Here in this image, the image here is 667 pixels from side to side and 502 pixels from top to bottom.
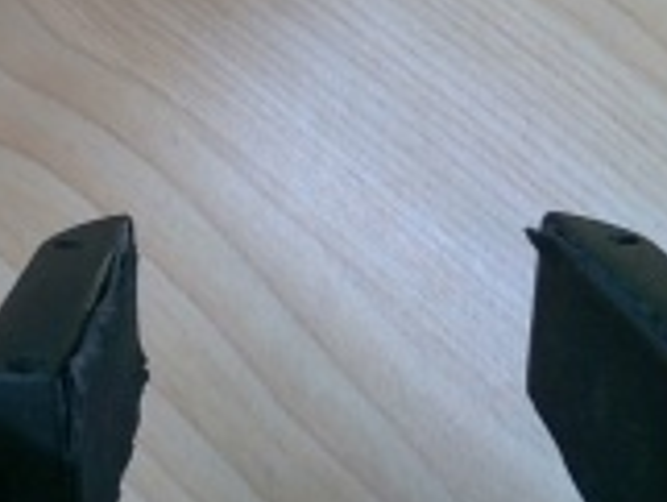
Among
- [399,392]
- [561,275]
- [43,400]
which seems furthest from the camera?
[399,392]

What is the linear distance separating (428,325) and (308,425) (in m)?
0.029

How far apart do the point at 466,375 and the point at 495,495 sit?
0.021 m

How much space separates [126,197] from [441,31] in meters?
0.075

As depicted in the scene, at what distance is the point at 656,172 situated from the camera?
184 mm

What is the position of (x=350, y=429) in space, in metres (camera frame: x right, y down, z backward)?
(0.003, 0.032, -0.162)

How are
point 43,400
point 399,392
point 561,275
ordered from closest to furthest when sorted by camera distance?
point 43,400
point 561,275
point 399,392

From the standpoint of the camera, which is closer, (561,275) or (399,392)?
(561,275)

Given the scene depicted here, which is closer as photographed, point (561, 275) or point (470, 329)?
point (561, 275)

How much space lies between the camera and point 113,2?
0.190 m

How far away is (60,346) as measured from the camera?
0.243 feet

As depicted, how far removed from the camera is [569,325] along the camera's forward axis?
9.5 cm

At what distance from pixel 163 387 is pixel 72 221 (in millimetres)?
38

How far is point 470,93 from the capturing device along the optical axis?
18.7 cm

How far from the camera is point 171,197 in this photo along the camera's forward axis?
0.574 ft

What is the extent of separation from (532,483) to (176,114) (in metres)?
0.097

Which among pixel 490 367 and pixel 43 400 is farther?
pixel 490 367

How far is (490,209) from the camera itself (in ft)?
0.586

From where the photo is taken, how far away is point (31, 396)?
7.0cm

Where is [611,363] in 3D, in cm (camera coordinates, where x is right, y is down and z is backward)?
(2.6, 1.0, -8.7)

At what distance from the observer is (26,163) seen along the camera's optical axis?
175 millimetres

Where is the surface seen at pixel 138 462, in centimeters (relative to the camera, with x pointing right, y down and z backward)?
(-3.4, 3.7, -15.7)
